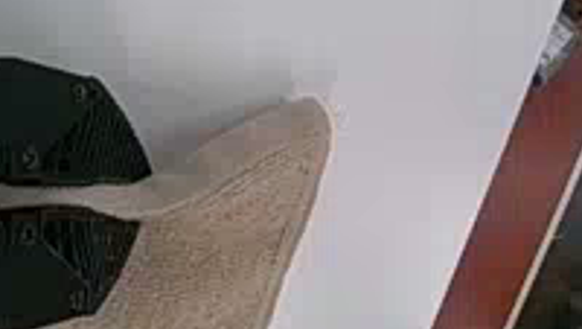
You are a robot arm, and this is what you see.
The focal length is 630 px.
### Can you tell how far the point at <545, 254> is from the camera in centimeters?
293 centimeters

### I need the depth offset of the point at <525, 144> relative to the point at <205, 138>, please. I need it in centimeters.
208 centimeters

### Depth check: which is nearer the camera, the point at <536, 193> or the point at <222, 42>?
the point at <222, 42>

